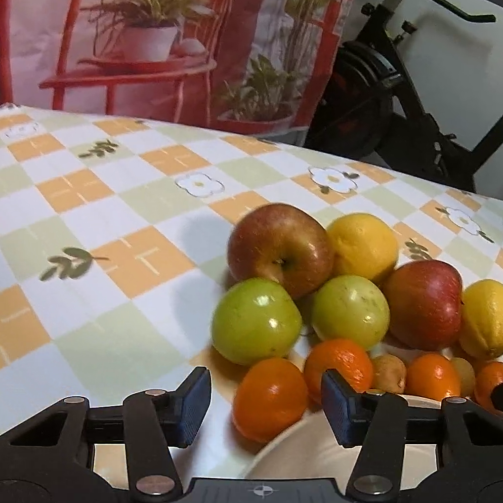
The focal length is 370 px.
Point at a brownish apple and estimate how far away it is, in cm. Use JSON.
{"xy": [278, 249], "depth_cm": 21.1}
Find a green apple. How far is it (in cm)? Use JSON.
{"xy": [257, 321], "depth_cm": 18.5}
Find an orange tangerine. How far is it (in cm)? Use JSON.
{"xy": [271, 394], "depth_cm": 16.2}
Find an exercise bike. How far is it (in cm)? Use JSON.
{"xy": [409, 138], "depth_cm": 114.6}
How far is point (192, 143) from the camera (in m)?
0.385
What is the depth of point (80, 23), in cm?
51.4
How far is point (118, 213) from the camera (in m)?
0.274
